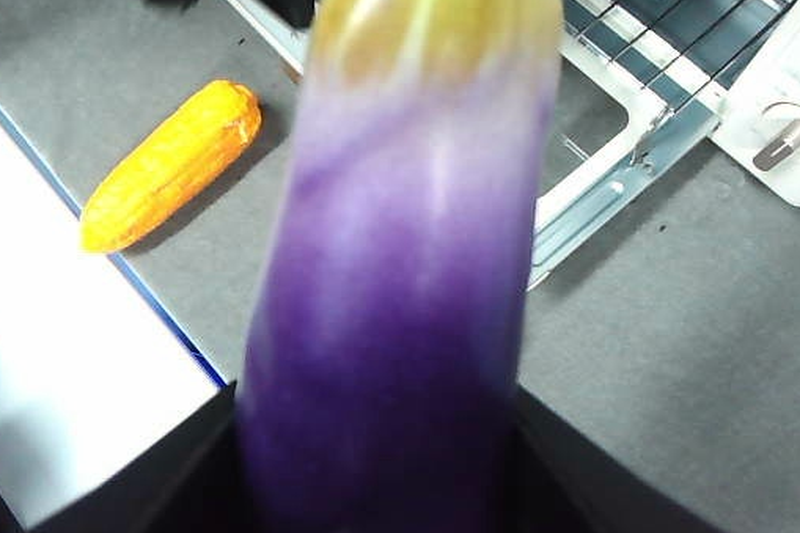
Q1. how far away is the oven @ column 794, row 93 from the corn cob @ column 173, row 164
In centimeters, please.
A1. 33.3 centimeters

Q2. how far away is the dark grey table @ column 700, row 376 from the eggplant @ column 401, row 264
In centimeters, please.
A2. 37.6 centimeters

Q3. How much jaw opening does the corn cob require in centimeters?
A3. 4.5 centimeters

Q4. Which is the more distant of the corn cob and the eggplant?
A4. The corn cob

